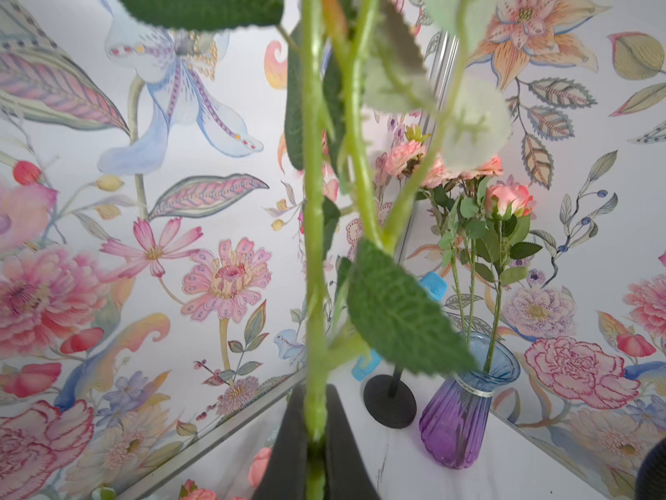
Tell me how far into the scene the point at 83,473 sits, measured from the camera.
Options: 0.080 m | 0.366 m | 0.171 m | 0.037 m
0.366 m
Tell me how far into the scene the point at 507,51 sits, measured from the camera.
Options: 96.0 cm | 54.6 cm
54.6 cm
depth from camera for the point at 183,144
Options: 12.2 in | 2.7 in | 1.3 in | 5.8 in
12.2 in
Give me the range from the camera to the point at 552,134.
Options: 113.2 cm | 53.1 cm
53.1 cm
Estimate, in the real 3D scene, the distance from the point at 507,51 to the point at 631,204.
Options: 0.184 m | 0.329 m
0.329 m
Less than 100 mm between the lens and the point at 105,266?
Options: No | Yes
No
